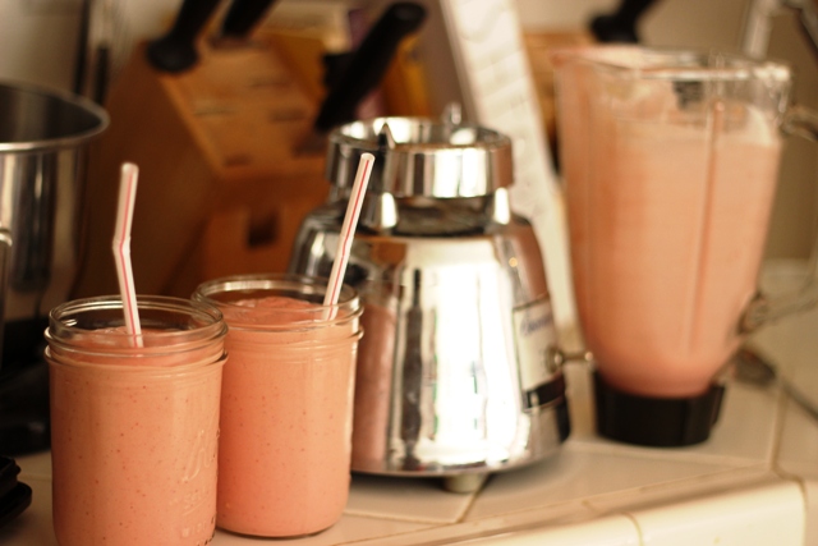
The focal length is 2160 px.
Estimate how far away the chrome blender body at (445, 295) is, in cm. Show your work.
Endpoints: (429, 119), (429, 476)
Real span ~ 19.0 cm
Span in pixels = 476 - 119 = 357 px
Distance from the camera = focal length * real span / span in pixels = 2160 * 19.0 / 357 = 115.0 cm
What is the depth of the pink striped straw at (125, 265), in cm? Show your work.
Endpoints: (128, 162), (132, 340)
Real span ~ 8.3 cm
Span in pixels = sqrt((132 - 128)**2 + (340 - 162)**2) = 178 px
Distance from the camera = focal length * real span / span in pixels = 2160 * 8.3 / 178 = 100.7 cm
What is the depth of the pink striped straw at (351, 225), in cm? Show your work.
Endpoints: (368, 153), (326, 320)
Real span ~ 8.6 cm
Span in pixels = sqrt((368 - 326)**2 + (320 - 153)**2) = 172 px
Distance from the camera = focal length * real span / span in pixels = 2160 * 8.6 / 172 = 108.0 cm
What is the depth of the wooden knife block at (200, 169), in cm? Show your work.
Endpoints: (202, 42), (200, 281)
Real span ~ 15.0 cm
Span in pixels = sqrt((202 - 200)**2 + (281 - 42)**2) = 239 px
Distance from the camera = focal length * real span / span in pixels = 2160 * 15.0 / 239 = 135.6 cm
